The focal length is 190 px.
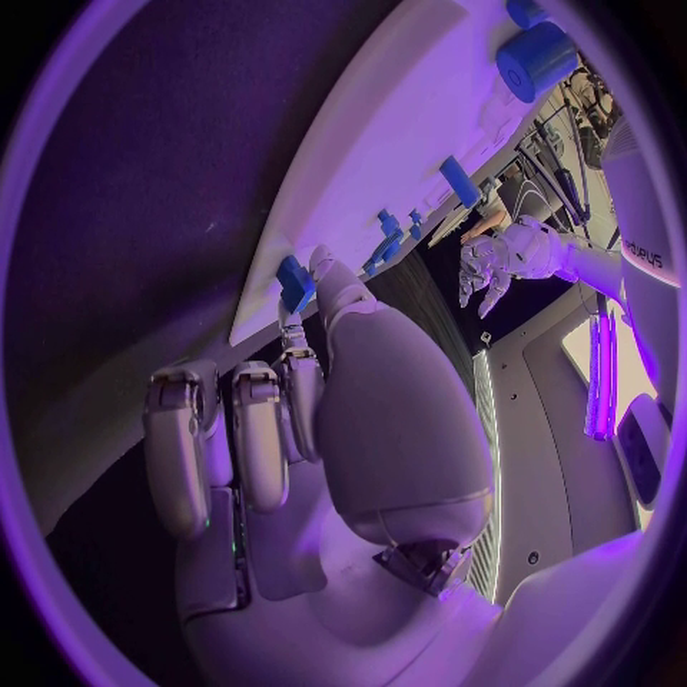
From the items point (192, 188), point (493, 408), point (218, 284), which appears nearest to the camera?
point (192, 188)

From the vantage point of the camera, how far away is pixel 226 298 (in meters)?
0.114

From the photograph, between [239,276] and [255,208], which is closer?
[255,208]

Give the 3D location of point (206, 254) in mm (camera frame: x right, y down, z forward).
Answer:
(-62, -33, 74)

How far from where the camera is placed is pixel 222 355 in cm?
17.8

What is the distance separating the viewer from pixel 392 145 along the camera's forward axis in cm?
6.7

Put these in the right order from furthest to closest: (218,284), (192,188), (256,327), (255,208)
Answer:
(256,327) → (218,284) → (255,208) → (192,188)

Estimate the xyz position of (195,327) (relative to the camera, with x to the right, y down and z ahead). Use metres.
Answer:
(-0.095, -0.009, 0.107)

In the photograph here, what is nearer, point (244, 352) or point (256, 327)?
point (256, 327)

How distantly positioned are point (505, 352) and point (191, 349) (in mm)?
2960

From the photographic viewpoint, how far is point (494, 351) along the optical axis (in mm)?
2205

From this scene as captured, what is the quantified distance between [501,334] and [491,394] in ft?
3.240

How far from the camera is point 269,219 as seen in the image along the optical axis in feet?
0.284

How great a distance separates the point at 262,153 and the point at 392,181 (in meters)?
0.077

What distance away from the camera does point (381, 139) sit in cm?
6.0

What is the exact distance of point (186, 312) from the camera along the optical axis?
9.1 cm

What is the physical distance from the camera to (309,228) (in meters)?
0.085

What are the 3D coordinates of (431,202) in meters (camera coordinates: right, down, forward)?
(0.137, -0.166, 0.236)

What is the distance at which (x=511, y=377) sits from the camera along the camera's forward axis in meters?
1.635

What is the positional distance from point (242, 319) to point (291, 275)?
58 millimetres

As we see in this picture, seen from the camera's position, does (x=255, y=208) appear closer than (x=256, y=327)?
Yes

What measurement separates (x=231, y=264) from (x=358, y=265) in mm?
216

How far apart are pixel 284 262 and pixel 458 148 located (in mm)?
163
